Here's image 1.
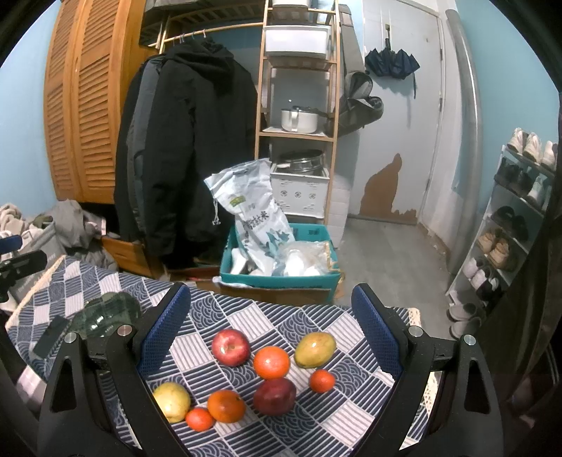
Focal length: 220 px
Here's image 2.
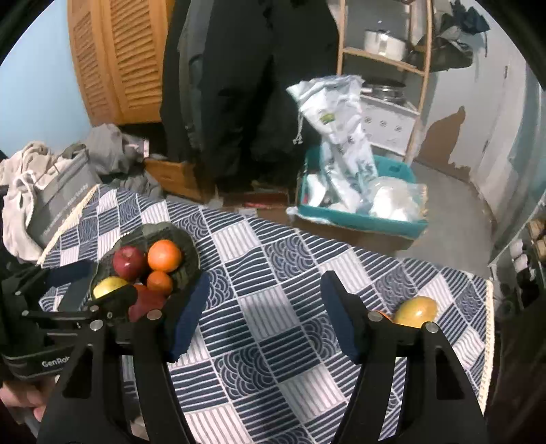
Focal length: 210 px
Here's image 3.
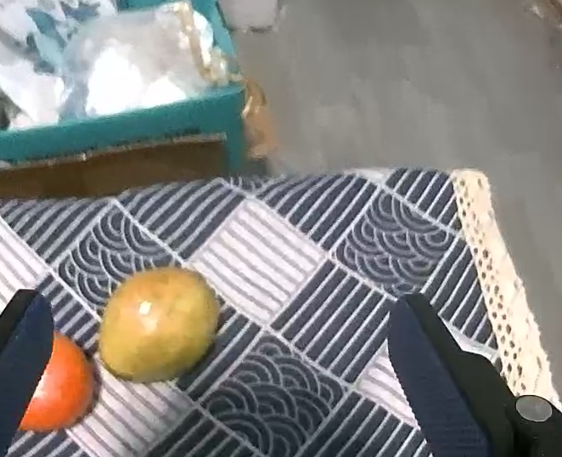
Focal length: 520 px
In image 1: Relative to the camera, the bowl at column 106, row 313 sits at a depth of 39.3 cm.
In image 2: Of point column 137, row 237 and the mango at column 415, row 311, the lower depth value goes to the mango at column 415, row 311.
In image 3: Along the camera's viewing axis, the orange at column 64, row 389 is 28.3 cm out.
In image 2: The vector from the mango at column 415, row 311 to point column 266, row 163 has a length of 59.5 cm.
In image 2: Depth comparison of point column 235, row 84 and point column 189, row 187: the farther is point column 189, row 187.
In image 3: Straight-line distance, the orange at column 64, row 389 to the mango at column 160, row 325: 7.1 cm.
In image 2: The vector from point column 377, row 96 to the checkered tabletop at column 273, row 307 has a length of 74.4 cm.
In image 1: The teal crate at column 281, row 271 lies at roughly 63.1 cm from the camera.
